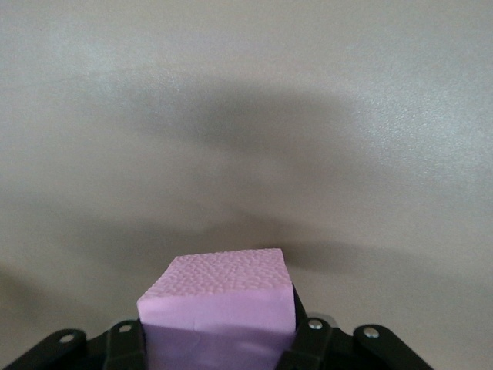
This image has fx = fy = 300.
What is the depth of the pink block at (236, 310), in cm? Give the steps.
Actual size ~ 6.0 cm
Edge pixels: (139, 316), (294, 308)
Size in the image = sqrt((294 - 139)**2 + (316 - 308)**2) = 155 px
Depth = focal length * actual size / size in the image = 300 * 6.0 / 155 = 11.6 cm
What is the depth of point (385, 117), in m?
0.173
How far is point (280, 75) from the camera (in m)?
0.184
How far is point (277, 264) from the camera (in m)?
0.141
